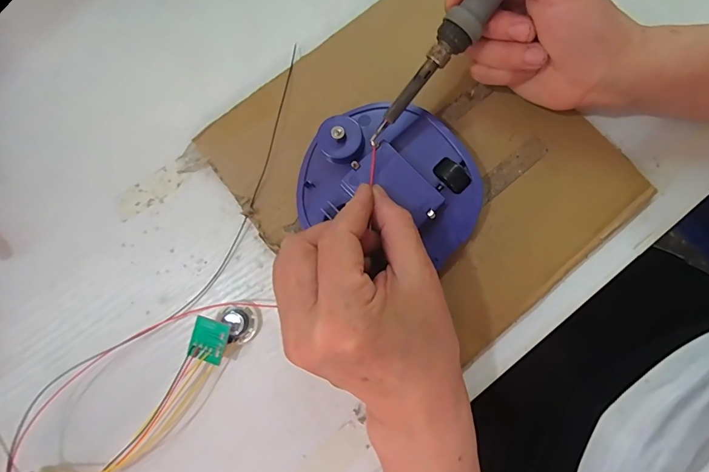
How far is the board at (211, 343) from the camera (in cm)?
23.9
